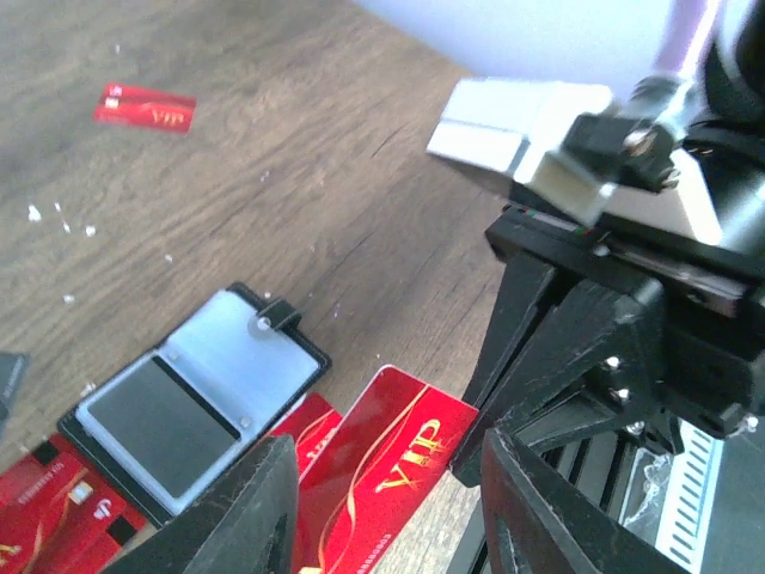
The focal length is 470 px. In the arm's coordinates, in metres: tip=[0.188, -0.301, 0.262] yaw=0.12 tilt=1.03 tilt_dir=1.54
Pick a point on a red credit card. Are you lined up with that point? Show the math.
Red credit card: pixel (389, 460)
Going straight down, the gripper lands at: (349, 504)
Offset right in the image ≈ 0.011 m
Offset up in the image ≈ 0.012 m
Image right, in the arm's axes = (cos(yaw), sin(yaw)) = (cos(0.12), sin(0.12)) = (0.993, 0.120)
Image up, in the arm's axes = (-sin(yaw), cos(yaw)) = (-0.120, 0.993)
Move = offset right × image right + offset up × image up = 0.011 × (0.993, 0.120) + 0.012 × (-0.120, 0.993) = (0.009, 0.013) m
New position = tip + move = (0.188, -0.301) + (0.009, 0.013) = (0.197, -0.288) m
Length of the move = √(0.009² + 0.013²) = 0.016 m
Lined up (within 0.02 m)? 0.016 < 0.02, so yes
